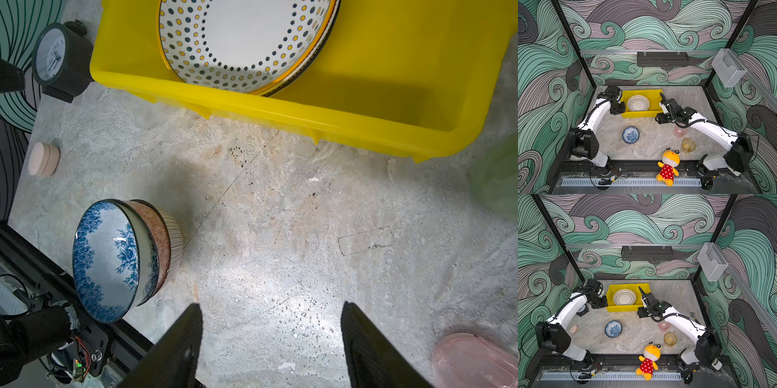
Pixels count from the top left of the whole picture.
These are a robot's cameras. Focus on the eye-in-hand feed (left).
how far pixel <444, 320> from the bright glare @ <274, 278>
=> approximately 16.9 centimeters
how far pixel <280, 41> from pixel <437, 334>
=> approximately 31.9 centimeters
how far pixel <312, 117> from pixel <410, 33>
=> approximately 16.6 centimeters
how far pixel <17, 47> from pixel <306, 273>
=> approximately 67.3 centimeters
